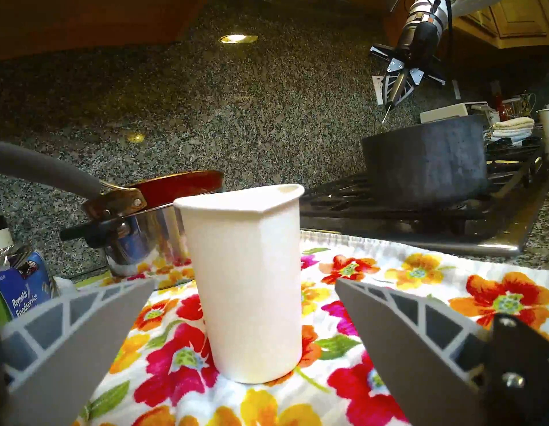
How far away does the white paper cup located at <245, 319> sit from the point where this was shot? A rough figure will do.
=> 15cm or so.
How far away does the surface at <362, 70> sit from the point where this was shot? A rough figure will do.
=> 99cm or so.
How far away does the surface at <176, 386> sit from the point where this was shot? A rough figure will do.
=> 16cm or so.
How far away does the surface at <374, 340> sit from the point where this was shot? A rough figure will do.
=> 9cm or so.
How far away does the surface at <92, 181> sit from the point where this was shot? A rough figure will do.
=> 24cm or so.
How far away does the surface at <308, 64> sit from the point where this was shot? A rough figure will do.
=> 84cm or so.
